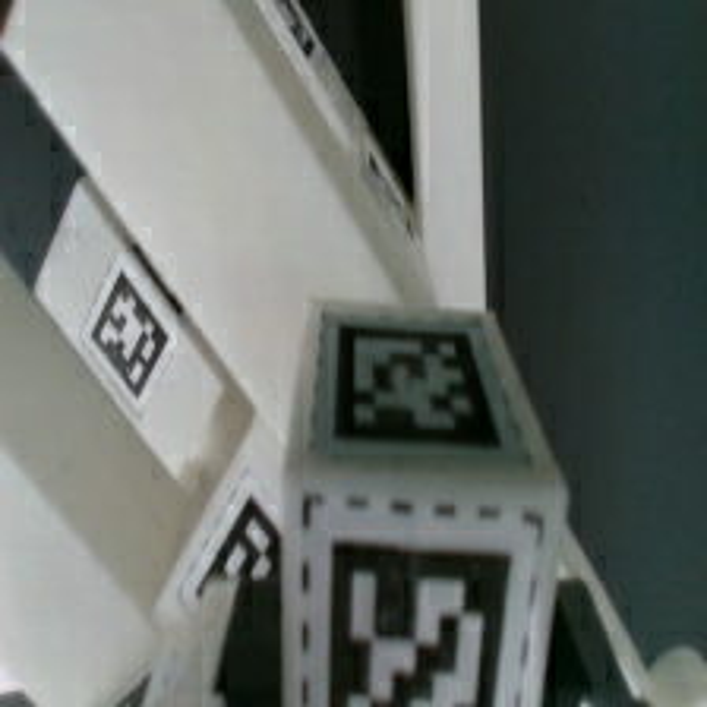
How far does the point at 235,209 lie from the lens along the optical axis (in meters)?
0.095

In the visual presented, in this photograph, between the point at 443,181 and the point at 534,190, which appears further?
the point at 534,190

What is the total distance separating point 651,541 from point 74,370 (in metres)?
0.232

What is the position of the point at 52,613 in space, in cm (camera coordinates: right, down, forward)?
(-7.0, 3.4, 11.5)

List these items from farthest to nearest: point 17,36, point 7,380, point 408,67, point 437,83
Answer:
point 408,67 > point 437,83 > point 7,380 > point 17,36

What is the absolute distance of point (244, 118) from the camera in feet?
0.300

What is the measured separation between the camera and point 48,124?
0.619 feet

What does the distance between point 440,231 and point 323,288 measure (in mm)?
78

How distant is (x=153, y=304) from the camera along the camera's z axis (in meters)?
0.176

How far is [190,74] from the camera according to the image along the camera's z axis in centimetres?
9.0

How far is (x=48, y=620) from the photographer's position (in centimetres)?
11.5

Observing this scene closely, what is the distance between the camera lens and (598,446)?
21.7 centimetres

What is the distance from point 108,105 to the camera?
0.299ft

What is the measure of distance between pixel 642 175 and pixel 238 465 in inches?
6.66

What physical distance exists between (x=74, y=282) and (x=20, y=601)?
79mm

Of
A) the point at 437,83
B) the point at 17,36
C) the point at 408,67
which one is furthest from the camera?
the point at 408,67

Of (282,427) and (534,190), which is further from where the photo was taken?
(534,190)

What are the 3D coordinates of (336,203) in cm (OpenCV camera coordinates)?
(-0.4, -1.6, 9.5)

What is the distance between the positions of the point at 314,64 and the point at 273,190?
80mm

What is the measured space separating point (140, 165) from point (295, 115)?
0.096ft

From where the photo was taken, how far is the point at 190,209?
0.095m

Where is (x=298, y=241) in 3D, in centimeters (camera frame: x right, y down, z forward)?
(-1.2, -1.2, 9.6)

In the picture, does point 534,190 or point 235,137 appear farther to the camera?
point 534,190
